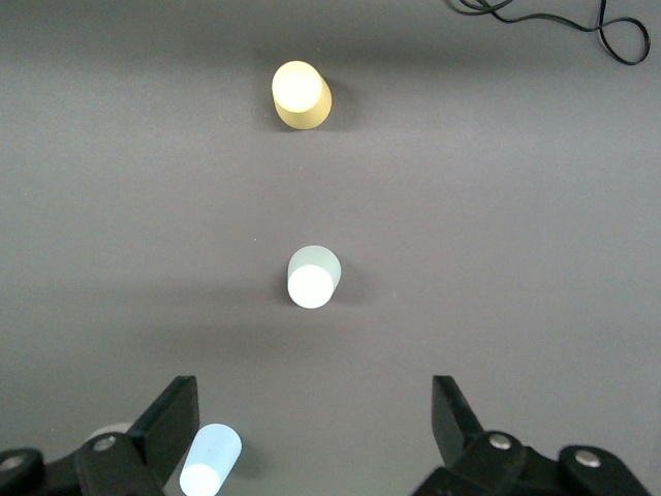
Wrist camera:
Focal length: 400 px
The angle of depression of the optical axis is 80 deg.
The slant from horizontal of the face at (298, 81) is 2 deg.
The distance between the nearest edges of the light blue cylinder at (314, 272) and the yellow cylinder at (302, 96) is 154 mm.
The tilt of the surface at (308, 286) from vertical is 85 deg.
